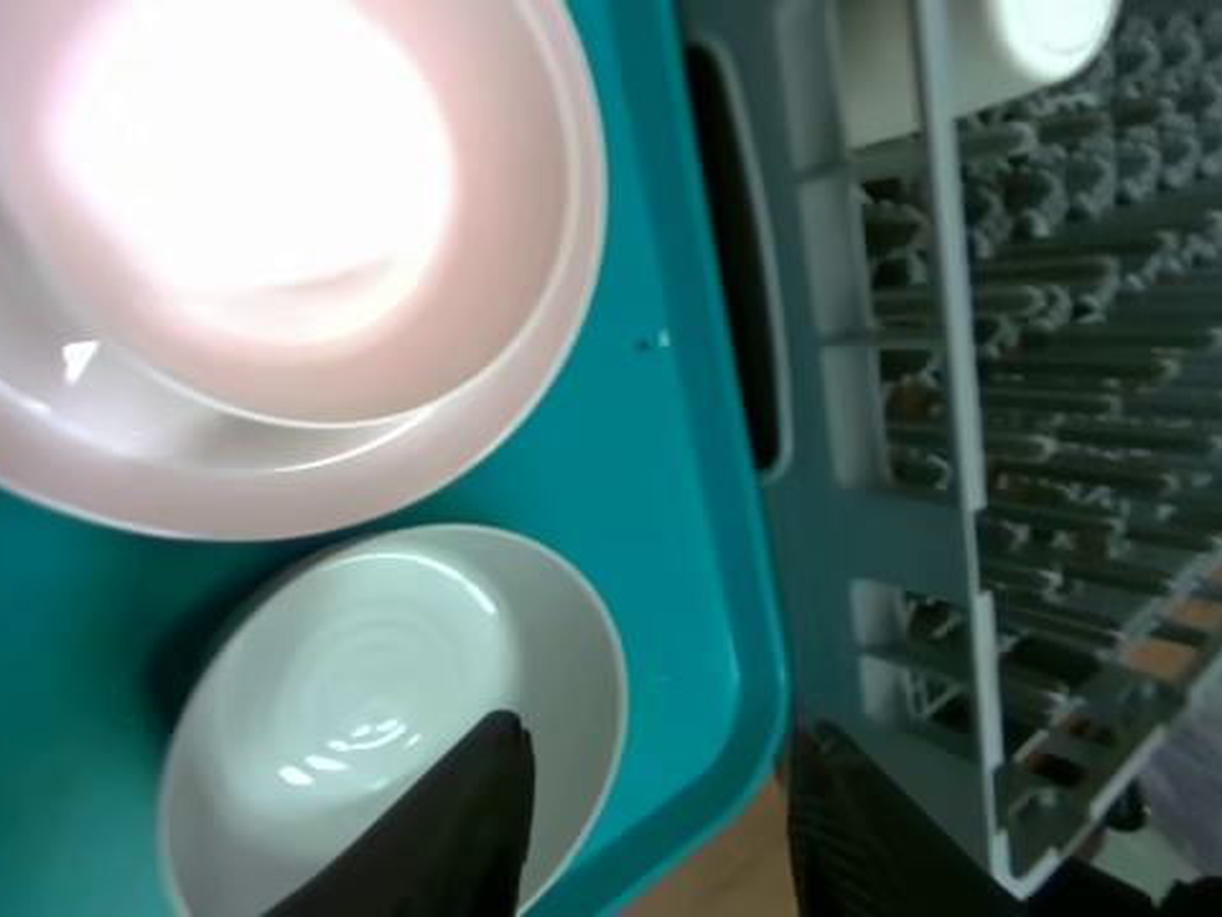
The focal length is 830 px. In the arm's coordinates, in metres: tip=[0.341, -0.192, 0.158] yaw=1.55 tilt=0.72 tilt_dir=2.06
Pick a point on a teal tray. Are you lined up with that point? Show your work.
Teal tray: at (36, 620)
Where the gripper would land, going straight down: (313, 533)
Error right in the image ≈ -0.058 m
Error up in the image ≈ -0.018 m
Image right, in the arm's axes = (cos(yaw), sin(yaw)) = (cos(1.55), sin(1.55)) = (0.021, 1.000)
Image up, in the arm's axes = (-sin(yaw), cos(yaw)) = (-1.000, 0.021)
Move = error right × image right + error up × image up = -0.058 × (0.021, 1.000) + (-0.018) × (-1.000, 0.021) = (0.017, -0.058) m
Goal = tip + move = (0.341, -0.192) + (0.017, -0.058) = (0.358, -0.250) m
Length of the move = √(0.017² + (-0.058)²) = 0.060 m
Lined up (within 0.02 m)? 0.060 ≥ 0.02, so no
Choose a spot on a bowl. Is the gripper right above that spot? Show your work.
Bowl: at (286, 169)
Where the gripper would land, going straight down: (313, 533)
Error right in the image ≈ 0.001 m
Error up in the image ≈ 0.091 m
Image right, in the arm's axes = (cos(yaw), sin(yaw)) = (cos(1.55), sin(1.55)) = (0.021, 1.000)
Image up, in the arm's axes = (-sin(yaw), cos(yaw)) = (-1.000, 0.021)
Move = error right × image right + error up × image up = 0.001 × (0.021, 1.000) + 0.091 × (-1.000, 0.021) = (-0.091, 0.003) m
Goal = tip + move = (0.341, -0.192) + (-0.091, 0.003) = (0.250, -0.189) m
Length of the move = √((-0.091)² + 0.003²) = 0.091 m
Lined up (within 0.02 m)? 0.091 ≥ 0.02, so no
